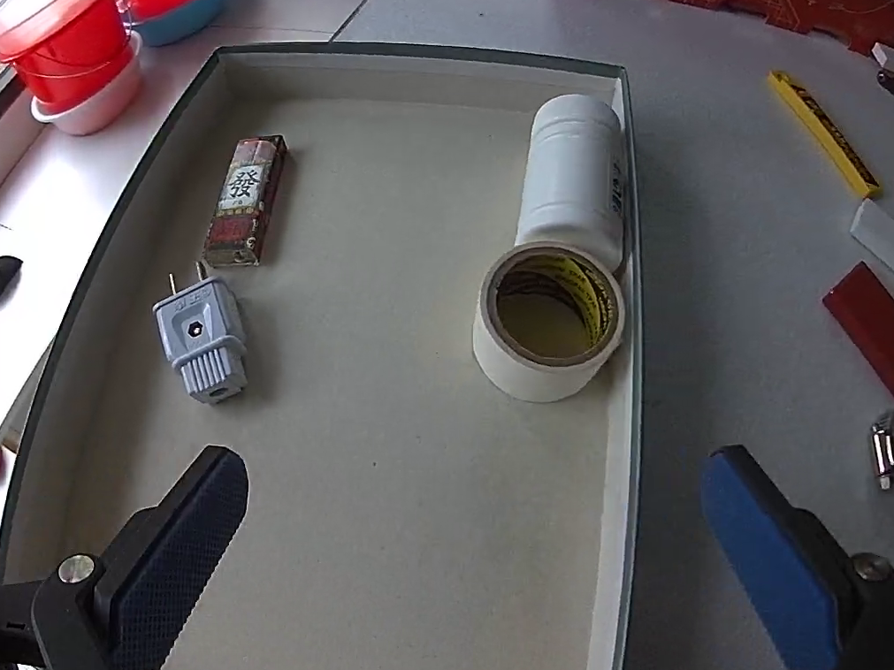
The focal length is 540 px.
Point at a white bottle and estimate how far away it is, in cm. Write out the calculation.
Location: (573, 189)
Opposite edges: (525, 172), (624, 187)
Apparent size = √((624 − 525)² + (187 − 172)²) = 100 px
True size ≈ 3.7 cm
Distance = focal length × true size ÷ apparent size = 540 × 3.7 ÷ 100 = 20.0 cm
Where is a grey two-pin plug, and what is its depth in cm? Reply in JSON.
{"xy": [200, 321], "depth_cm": 18.0}
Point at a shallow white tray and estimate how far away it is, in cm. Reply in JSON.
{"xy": [406, 624], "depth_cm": 15.1}
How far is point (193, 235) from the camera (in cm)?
22.0
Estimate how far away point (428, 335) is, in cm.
19.9
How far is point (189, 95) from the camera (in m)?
0.226
